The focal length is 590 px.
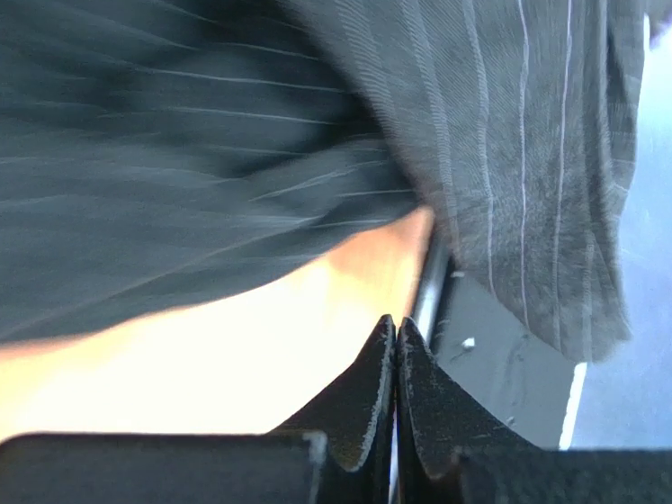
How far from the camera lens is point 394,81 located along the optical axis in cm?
20.1

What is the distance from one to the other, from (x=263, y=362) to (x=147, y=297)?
5.2 cm

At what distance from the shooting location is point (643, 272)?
15.22 inches

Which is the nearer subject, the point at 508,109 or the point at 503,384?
the point at 508,109

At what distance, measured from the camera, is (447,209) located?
233mm

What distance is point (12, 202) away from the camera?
0.602 feet

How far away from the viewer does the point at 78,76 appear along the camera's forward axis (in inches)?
7.39

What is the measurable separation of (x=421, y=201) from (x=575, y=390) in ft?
0.591

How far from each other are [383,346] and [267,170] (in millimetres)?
106

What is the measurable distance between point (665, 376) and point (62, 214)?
1.359ft

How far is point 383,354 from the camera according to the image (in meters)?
0.115

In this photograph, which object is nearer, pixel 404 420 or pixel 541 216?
pixel 404 420

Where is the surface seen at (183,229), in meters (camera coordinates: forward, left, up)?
(0.200, 0.050, 0.008)

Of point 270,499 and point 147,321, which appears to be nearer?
point 270,499

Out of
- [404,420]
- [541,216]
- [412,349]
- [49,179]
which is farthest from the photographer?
[541,216]

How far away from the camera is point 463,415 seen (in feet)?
0.275

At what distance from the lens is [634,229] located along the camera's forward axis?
1.237ft

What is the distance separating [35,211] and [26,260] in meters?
0.015

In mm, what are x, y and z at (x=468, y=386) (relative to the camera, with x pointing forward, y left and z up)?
(297, -69, -70)

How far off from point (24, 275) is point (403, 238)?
0.150 metres

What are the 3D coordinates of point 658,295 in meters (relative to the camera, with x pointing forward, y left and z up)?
(0.402, -0.236, -0.032)

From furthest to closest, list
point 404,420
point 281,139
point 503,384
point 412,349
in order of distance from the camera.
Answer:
1. point 503,384
2. point 281,139
3. point 412,349
4. point 404,420

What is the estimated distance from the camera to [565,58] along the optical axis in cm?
22.6
